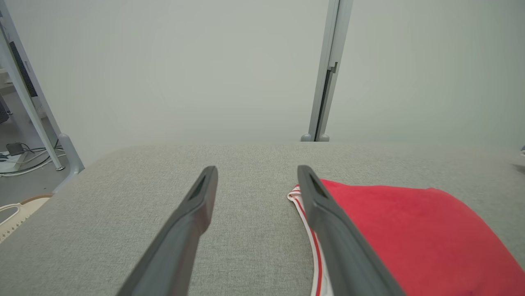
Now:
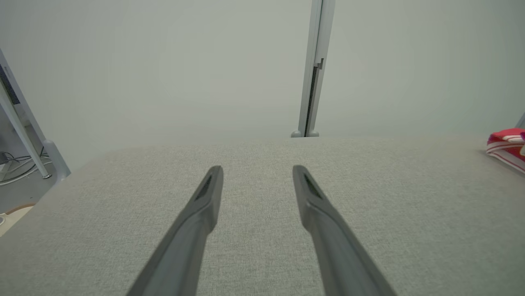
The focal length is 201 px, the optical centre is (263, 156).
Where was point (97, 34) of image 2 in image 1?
[114, 32]
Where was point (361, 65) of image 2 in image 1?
[375, 70]
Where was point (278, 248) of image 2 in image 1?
[287, 255]
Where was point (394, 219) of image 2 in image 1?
hidden
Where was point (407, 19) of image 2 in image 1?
[425, 25]
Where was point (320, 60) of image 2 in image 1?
[334, 63]
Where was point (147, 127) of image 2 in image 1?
[158, 124]
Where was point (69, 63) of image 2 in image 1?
[86, 60]
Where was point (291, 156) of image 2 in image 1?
[301, 161]
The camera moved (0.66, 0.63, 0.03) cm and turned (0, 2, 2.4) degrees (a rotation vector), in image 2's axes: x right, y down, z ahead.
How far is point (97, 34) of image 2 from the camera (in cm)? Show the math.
Same point in image 1: (114, 32)
Lens distortion: too large to triangulate
Depth by eye ≈ 58.5 cm
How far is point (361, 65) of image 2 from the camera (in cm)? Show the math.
Same point in image 1: (375, 70)
Lens distortion: small
With the camera's turn undone = (375, 70) rotated by (0, -2, -2.4) degrees = (362, 67)
Disparity in y = 67 − 65 = 2 px, too small to triangulate
Depth by eye ≈ 69.7 cm
